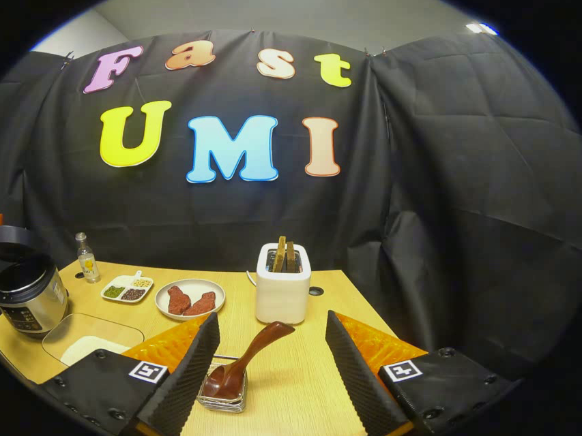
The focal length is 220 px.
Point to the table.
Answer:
(305, 398)

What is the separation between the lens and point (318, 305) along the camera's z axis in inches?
22.33

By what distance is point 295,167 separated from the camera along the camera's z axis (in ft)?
2.893

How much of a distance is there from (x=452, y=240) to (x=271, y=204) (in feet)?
2.365

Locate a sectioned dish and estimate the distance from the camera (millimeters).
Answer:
(127,289), 515 millimeters

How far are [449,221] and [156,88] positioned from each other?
1.318m

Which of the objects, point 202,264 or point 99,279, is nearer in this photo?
point 99,279

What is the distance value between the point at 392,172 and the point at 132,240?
120.6cm

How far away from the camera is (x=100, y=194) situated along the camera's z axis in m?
0.672

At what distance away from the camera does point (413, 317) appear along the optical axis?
2.244 ft

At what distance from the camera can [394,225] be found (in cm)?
87.5

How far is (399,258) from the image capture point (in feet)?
2.674

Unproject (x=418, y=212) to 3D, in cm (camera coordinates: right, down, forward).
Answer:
(52.3, -3.1, 79.1)

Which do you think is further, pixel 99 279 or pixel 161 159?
pixel 161 159

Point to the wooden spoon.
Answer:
(243, 364)

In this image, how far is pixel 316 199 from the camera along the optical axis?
2.994ft

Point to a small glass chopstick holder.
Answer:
(226, 406)

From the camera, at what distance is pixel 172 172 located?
2.545 ft

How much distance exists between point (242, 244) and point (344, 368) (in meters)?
0.843

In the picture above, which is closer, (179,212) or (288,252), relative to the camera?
(288,252)

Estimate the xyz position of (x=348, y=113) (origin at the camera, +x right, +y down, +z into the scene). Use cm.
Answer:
(27.6, -54.6, 88.4)
